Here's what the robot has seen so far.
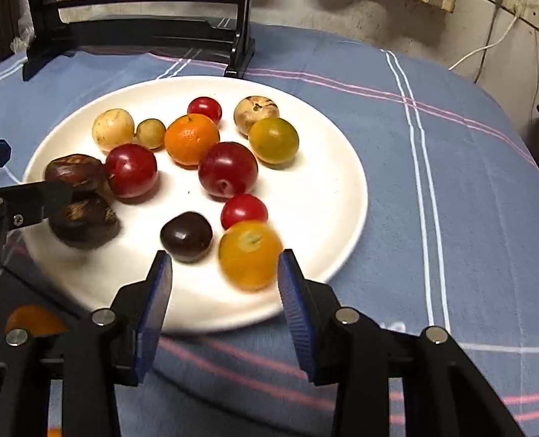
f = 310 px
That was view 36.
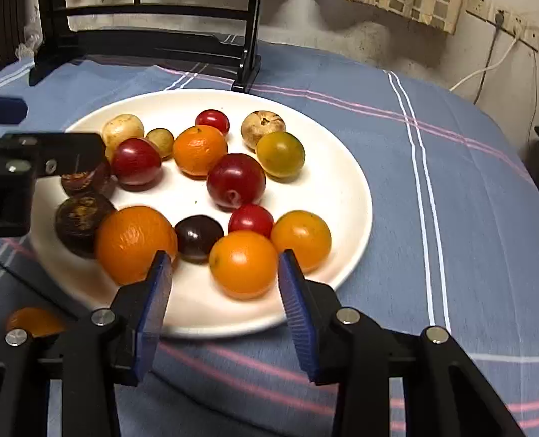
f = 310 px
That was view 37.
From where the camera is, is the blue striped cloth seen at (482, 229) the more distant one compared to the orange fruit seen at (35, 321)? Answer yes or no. yes
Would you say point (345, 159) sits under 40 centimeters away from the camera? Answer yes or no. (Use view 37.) yes
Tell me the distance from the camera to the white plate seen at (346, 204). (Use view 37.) Approximately 22.7 centimeters.
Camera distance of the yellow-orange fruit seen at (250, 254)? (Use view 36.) The camera is 15.7 centimeters from the yellow-orange fruit seen at (250, 254).
